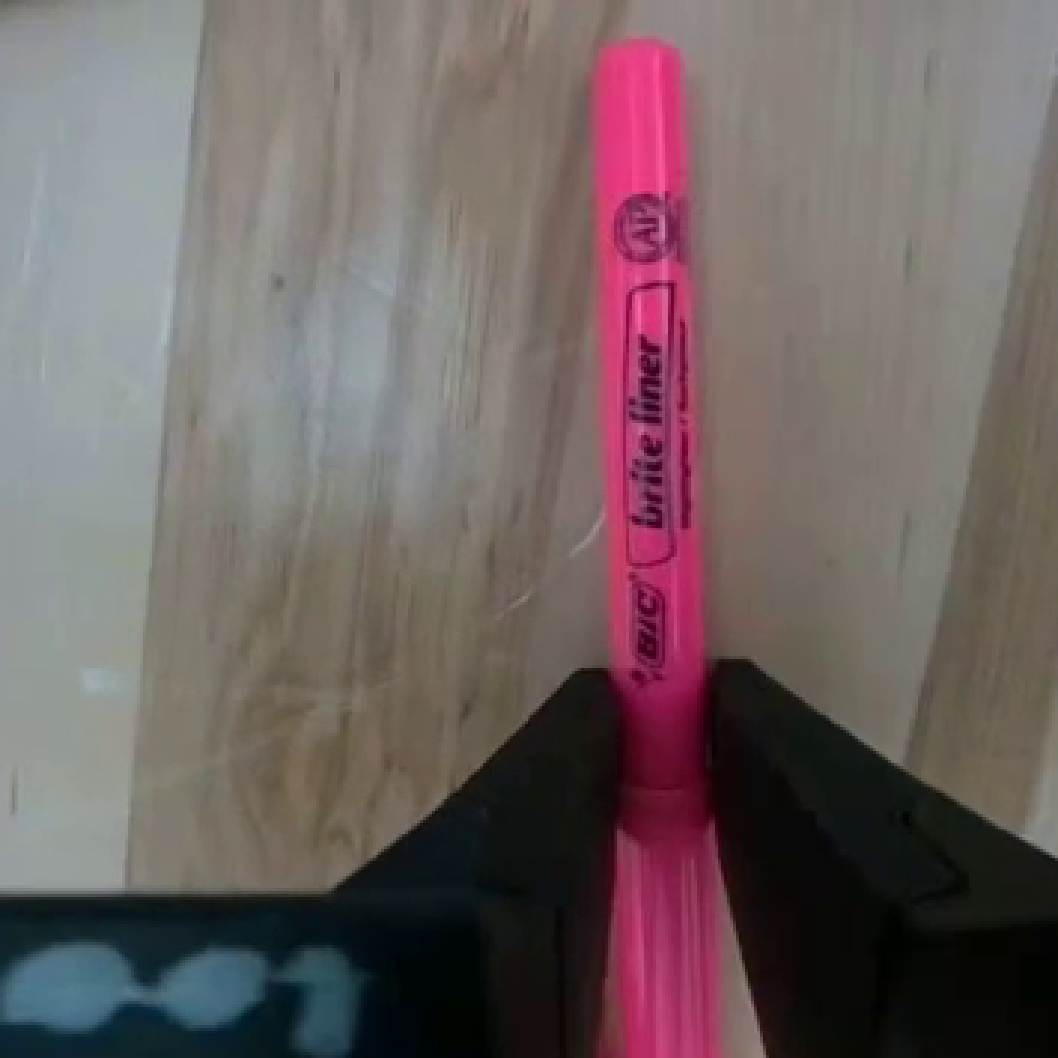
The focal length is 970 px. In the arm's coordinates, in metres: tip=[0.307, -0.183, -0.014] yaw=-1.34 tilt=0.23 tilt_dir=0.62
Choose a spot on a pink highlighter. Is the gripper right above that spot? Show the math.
Pink highlighter: pixel (660, 657)
Spot straight below the gripper: (674, 715)
Gap right in the image ≈ -0.002 m
Gap up in the image ≈ 0.010 m
Image right, in the arm's axes = (cos(yaw), sin(yaw)) = (cos(-1.34), sin(-1.34)) = (0.229, -0.973)
Image up, in the arm's axes = (-sin(yaw), cos(yaw)) = (0.973, 0.229)
Move = gap right · image right + gap up · image up = -0.002 · (0.229, -0.973) + 0.010 · (0.973, 0.229) = (0.009, 0.004) m
New position = tip + move = (0.307, -0.183) + (0.009, 0.004) = (0.316, -0.179) m
Length of the move = √(0.009² + 0.004²) = 0.010 m
Lined up (within 0.02 m)? 0.010 < 0.02, so yes
